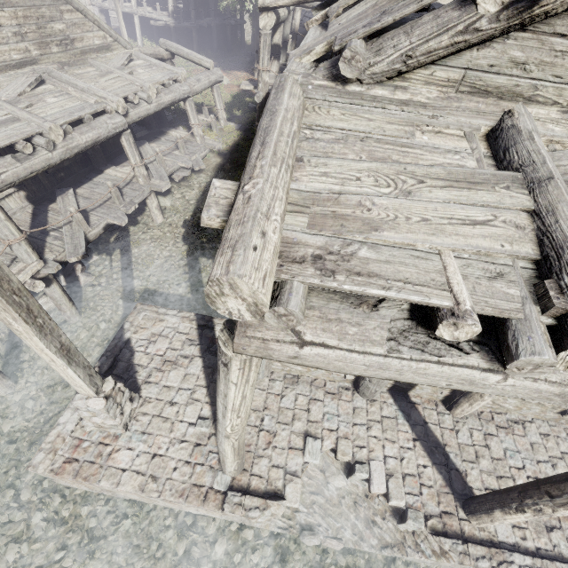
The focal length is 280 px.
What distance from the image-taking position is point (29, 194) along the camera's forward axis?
8875 millimetres

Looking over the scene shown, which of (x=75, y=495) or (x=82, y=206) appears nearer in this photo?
(x=75, y=495)

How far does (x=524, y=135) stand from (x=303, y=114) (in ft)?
6.42

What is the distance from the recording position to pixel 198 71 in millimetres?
22906

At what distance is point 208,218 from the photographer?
7.02 feet

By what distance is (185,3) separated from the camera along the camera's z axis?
25750mm

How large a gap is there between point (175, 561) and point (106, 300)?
23.9 feet

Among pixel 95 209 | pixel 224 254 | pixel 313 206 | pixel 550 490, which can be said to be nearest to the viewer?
pixel 224 254

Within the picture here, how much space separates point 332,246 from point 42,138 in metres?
8.72

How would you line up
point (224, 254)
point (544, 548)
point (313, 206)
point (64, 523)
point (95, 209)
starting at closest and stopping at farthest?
1. point (224, 254)
2. point (313, 206)
3. point (544, 548)
4. point (64, 523)
5. point (95, 209)

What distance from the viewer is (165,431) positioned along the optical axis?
5.84 m

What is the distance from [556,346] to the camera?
1.76m

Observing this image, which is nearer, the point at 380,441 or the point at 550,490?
the point at 550,490

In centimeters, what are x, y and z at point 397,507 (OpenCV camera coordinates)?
(218, 429, 546)

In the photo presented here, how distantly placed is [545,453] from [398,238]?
25.2 ft

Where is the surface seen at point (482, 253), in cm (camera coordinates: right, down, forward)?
(139, -22, 200)

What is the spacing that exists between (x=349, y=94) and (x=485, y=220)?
68.4 inches

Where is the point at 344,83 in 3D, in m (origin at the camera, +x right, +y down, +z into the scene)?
(0.59, -1.93, 2.74)

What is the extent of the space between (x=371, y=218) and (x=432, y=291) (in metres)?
0.66

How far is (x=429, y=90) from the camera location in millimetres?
2734

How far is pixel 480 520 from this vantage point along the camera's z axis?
16.7 ft

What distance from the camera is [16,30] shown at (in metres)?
7.88

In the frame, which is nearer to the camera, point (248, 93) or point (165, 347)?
point (165, 347)
